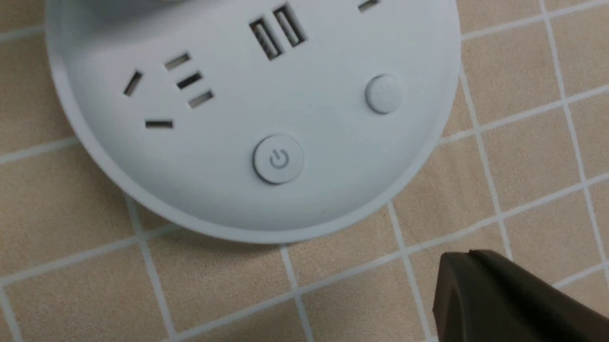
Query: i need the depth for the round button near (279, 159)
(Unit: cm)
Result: 13.0 cm.
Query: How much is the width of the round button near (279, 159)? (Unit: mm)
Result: 15 mm.
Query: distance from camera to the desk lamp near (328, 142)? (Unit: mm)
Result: 135 mm.
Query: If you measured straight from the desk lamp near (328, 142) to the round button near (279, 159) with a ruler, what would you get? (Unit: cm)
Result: 1.7 cm.
